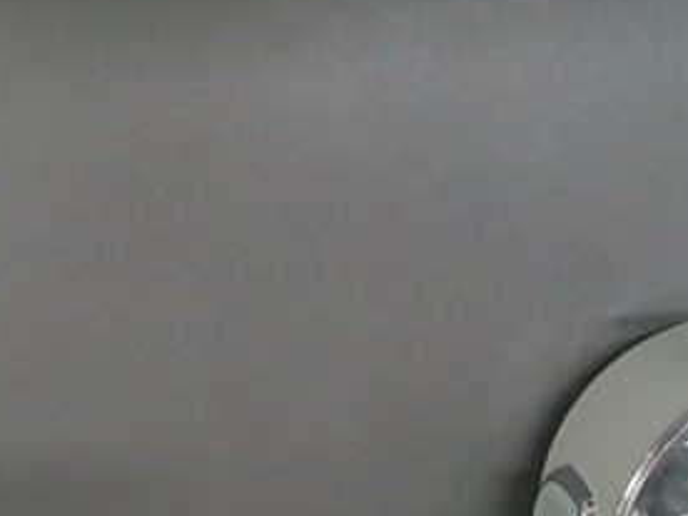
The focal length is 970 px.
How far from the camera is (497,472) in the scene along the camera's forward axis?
0.642 m

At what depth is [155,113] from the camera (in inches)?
23.73

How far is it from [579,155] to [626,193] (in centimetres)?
3.8

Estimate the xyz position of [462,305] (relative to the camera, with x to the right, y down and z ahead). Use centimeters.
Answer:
(7.4, 3.1, 63.1)

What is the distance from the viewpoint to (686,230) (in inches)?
25.23

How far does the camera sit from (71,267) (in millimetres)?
605

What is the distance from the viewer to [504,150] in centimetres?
62.6

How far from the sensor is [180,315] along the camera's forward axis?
2.015 ft

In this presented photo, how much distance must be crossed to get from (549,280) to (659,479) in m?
0.158

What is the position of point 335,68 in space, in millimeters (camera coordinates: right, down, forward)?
(-7, -117, 612)

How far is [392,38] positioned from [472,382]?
223 millimetres

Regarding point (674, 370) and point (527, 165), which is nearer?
point (674, 370)

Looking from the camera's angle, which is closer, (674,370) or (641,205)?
(674,370)

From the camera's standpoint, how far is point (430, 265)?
62.7 centimetres

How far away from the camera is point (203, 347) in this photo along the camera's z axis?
24.30 inches

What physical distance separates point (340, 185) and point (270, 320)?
96 millimetres

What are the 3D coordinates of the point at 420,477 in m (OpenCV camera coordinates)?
(0.049, 0.145, 0.638)

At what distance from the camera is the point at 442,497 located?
0.640m

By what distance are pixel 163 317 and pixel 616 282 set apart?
290 millimetres

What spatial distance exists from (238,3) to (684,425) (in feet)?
1.153
